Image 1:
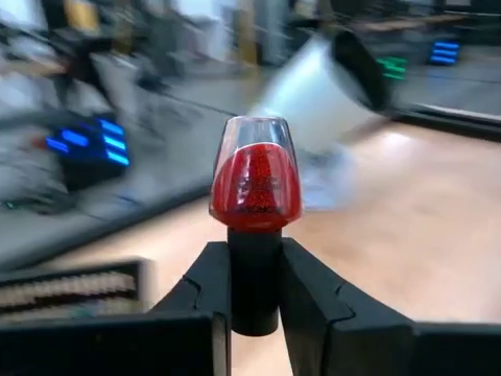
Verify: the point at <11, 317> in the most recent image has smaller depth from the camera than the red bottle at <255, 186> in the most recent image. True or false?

false

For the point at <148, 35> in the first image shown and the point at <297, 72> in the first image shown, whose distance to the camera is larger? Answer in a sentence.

Of the point at <148, 35> in the first image shown and the point at <297, 72> in the first image shown, the one farther from the camera is the point at <148, 35> in the first image shown.

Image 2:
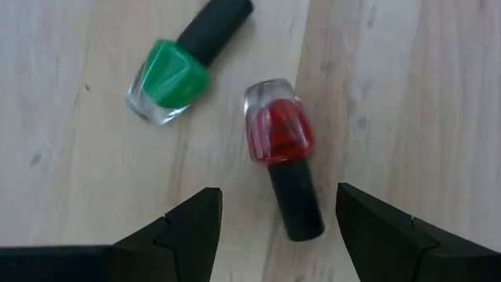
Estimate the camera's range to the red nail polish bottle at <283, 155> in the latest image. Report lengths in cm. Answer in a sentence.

The distance between the camera and the red nail polish bottle at <283, 155> in the latest image comes out to 9.8cm.

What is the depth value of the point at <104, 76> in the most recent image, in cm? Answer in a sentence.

The distance between the lens and the point at <104, 76> in the most recent image is 12.1cm.

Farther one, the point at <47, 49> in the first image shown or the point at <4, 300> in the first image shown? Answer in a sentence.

Ranking the point at <47, 49> in the first image shown and the point at <4, 300> in the first image shown by depth, the farther comes out as the point at <47, 49> in the first image shown.

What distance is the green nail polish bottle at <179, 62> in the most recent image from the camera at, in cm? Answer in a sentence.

The camera sees the green nail polish bottle at <179, 62> in the most recent image at a depth of 10.2cm.

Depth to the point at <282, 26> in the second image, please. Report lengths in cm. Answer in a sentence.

The camera is separated from the point at <282, 26> in the second image by 11.7cm.

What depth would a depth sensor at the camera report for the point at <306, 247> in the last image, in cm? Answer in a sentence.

Measured from the camera, the point at <306, 247> in the last image is 11.6cm away.

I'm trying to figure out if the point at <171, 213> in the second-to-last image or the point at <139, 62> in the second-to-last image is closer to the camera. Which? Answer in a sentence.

Out of the point at <171, 213> in the second-to-last image and the point at <139, 62> in the second-to-last image, closest to the camera is the point at <171, 213> in the second-to-last image.

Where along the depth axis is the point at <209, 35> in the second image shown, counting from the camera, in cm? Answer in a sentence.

Judging by eye, the point at <209, 35> in the second image shown is 10.6cm from the camera.

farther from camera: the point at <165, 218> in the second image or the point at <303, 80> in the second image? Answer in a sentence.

Comparing the point at <165, 218> in the second image with the point at <303, 80> in the second image, the object at greater depth is the point at <303, 80> in the second image.

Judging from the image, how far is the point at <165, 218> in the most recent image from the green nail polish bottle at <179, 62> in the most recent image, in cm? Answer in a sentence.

The green nail polish bottle at <179, 62> in the most recent image lies at a distance from the point at <165, 218> in the most recent image of about 5.9cm.

